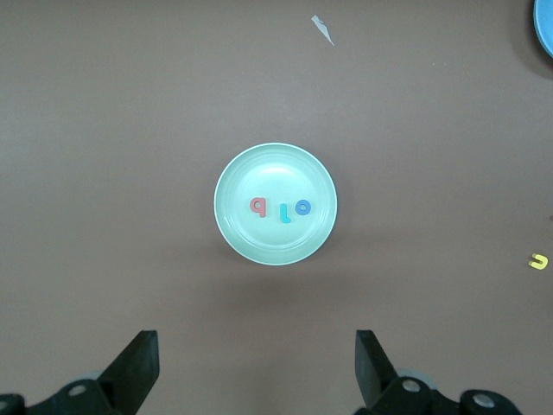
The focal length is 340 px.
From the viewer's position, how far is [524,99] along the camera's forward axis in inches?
20.98

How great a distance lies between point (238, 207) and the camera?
554mm

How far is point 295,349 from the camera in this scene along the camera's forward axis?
59.0cm

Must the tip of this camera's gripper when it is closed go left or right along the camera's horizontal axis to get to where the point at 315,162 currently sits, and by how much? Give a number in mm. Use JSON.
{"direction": "right", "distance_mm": 68}

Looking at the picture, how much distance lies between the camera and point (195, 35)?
52.9 centimetres

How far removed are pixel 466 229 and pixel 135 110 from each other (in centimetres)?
58.4

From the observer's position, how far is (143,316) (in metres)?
0.588

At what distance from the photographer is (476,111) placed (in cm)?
53.6

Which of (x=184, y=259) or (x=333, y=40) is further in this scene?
(x=184, y=259)

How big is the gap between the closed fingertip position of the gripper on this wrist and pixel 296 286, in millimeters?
419

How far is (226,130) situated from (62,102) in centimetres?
27.5

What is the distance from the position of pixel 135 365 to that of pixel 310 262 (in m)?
0.459

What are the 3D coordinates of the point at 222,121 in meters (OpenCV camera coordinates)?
(-0.092, -0.146, 0.545)

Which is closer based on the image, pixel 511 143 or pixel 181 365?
pixel 511 143

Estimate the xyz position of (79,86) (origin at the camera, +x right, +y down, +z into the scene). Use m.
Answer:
(-0.327, -0.204, 0.542)

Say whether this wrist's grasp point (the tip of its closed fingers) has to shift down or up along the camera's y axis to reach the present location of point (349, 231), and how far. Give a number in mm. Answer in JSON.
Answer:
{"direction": "up", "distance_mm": 29}

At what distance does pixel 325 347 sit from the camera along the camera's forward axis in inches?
23.18

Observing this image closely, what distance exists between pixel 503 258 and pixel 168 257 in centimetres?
57.0

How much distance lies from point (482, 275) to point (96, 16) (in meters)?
0.765

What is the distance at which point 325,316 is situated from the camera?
582mm

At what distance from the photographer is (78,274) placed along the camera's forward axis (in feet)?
1.905

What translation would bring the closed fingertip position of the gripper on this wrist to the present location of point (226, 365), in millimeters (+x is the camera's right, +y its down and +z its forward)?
(-83, 213, 432)

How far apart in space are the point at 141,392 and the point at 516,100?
0.643 metres

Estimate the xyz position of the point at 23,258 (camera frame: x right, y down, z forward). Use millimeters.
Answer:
(-446, 83, 579)
